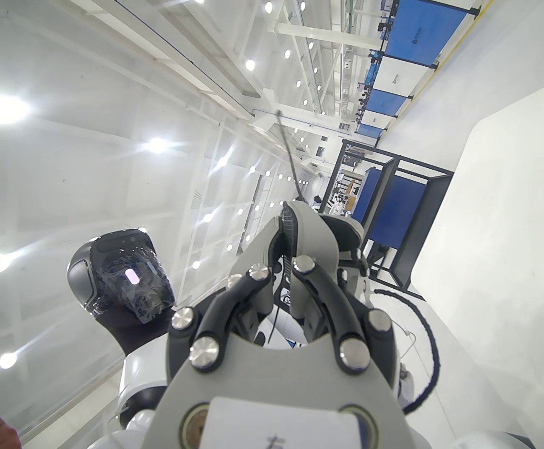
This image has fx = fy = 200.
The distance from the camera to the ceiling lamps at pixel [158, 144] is 344.8 cm.
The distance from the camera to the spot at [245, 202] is 637.9 cm.
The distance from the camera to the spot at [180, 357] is 6.3 cm.
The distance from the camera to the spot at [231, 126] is 483.9 cm.
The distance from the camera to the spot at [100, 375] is 362.7 cm.
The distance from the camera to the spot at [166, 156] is 366.9 cm.
